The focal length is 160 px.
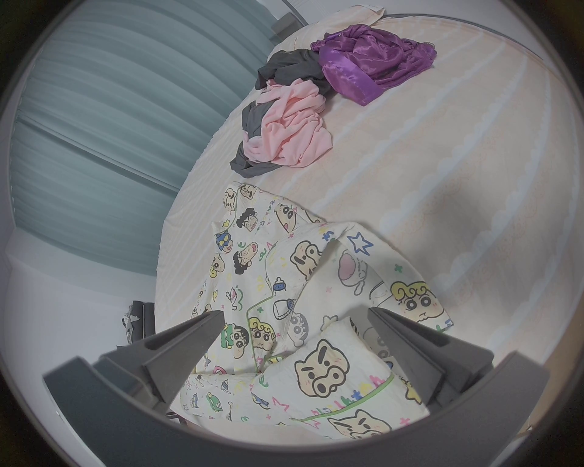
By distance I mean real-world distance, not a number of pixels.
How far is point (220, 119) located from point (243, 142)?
112.0cm

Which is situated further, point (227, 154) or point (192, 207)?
point (192, 207)

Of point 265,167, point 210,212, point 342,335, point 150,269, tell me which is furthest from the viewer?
point 150,269

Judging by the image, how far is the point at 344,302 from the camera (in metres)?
0.15

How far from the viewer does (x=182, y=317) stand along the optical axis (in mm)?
401

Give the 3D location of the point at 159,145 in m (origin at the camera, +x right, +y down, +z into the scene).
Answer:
(-1.114, -0.742, 0.972)

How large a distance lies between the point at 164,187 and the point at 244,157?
1.43 metres

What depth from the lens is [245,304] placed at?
230 millimetres

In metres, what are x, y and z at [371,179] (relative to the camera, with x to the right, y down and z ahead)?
(0.095, -0.064, 0.170)

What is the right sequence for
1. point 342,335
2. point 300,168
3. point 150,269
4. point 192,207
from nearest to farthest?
1. point 342,335
2. point 300,168
3. point 192,207
4. point 150,269

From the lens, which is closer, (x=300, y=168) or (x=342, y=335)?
(x=342, y=335)

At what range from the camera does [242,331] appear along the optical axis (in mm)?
214

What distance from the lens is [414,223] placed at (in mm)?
129

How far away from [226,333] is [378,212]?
310 mm

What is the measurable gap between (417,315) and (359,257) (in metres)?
0.08

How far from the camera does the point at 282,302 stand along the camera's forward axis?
0.597 ft

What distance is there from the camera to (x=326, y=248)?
186mm

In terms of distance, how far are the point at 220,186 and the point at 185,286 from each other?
1.116 ft

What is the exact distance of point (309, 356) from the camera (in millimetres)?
114

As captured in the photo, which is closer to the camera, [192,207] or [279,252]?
[279,252]

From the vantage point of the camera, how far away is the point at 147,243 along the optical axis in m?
1.50

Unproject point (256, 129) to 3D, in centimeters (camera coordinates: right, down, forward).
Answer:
(-7.1, -20.9, 27.8)

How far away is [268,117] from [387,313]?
0.29 m
